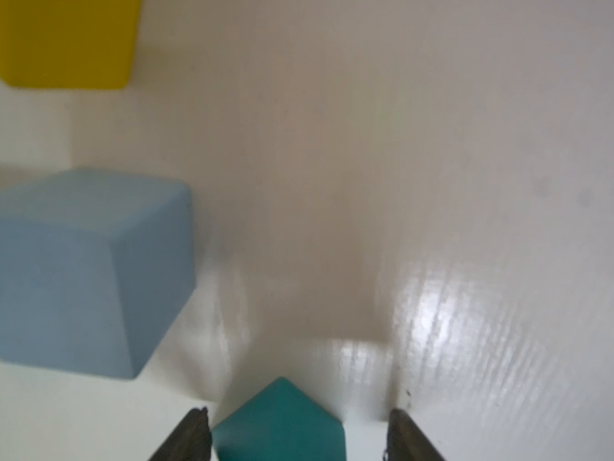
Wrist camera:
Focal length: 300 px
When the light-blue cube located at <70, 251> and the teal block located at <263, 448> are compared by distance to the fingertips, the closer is the teal block.
